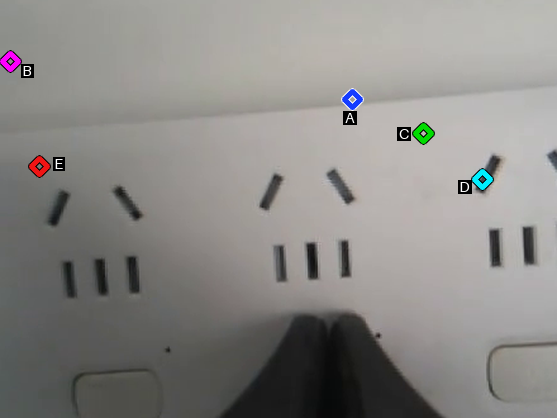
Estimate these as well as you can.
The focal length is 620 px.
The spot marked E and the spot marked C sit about 7.2 centimetres from each other.
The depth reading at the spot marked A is 12.3 centimetres.
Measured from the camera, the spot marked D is 11.4 centimetres away.
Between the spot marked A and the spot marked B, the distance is 6.7 centimetres.
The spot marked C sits 11.5 centimetres from the camera.
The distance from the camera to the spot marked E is 12.2 centimetres.
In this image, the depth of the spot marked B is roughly 12.7 centimetres.
